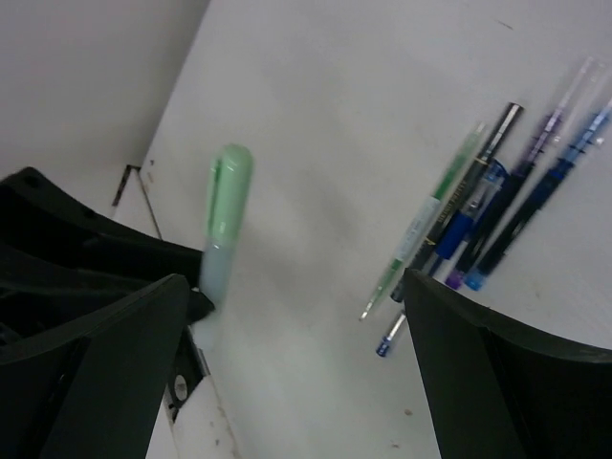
How big is the gap between the gripper tips and the pens near [478, 215]?

5.2 inches.

